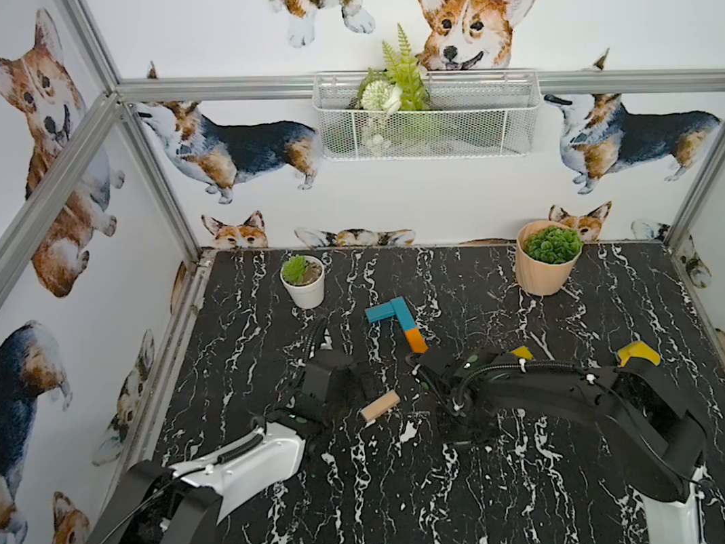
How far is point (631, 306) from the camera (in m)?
1.128
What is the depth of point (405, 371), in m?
1.023
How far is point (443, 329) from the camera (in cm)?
109.4
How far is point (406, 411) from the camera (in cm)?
96.4
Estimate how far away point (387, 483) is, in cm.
88.1
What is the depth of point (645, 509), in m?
0.588
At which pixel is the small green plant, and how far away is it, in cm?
(294, 272), 106.0 cm
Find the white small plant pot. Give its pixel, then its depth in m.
(304, 277), 1.069 m
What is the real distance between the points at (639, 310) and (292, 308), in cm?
76.9
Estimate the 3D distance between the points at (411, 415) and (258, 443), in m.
0.427
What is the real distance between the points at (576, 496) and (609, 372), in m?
0.404
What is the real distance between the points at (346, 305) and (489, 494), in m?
0.502
